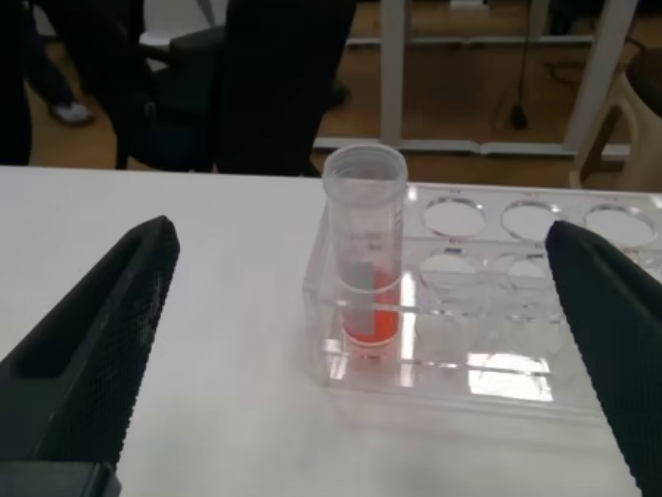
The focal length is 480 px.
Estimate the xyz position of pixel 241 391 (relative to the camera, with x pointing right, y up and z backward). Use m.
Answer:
(-0.046, -0.073, -0.244)

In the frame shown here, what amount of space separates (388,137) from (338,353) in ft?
4.816

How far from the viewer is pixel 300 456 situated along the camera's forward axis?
21.8 cm

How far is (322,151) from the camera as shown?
1.704 m

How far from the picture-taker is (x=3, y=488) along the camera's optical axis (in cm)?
6.5

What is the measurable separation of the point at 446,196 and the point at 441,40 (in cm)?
231.8

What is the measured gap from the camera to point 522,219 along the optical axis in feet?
0.744

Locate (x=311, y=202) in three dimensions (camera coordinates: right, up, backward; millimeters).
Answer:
(-14, 33, -351)

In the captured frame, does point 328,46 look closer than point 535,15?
Yes

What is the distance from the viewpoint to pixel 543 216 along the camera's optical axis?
22.7 centimetres

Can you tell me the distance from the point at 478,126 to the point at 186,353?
169.6 cm

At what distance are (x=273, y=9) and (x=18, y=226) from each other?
558mm

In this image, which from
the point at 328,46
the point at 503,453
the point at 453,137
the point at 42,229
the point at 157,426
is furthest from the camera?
the point at 453,137

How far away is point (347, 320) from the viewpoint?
21.7cm

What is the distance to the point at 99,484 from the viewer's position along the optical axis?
6.7 cm

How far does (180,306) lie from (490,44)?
233.6cm

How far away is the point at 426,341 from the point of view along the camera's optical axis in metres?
0.235

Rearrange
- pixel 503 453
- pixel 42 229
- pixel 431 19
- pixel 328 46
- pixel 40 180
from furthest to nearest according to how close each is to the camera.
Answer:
pixel 431 19, pixel 328 46, pixel 40 180, pixel 42 229, pixel 503 453

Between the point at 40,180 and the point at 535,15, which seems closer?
the point at 40,180

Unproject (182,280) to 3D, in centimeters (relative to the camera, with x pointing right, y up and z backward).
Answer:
(-9.5, -2.1, -30.3)

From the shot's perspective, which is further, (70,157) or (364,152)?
(70,157)

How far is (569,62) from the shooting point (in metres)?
2.051

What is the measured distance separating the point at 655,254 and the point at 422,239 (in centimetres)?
9.8
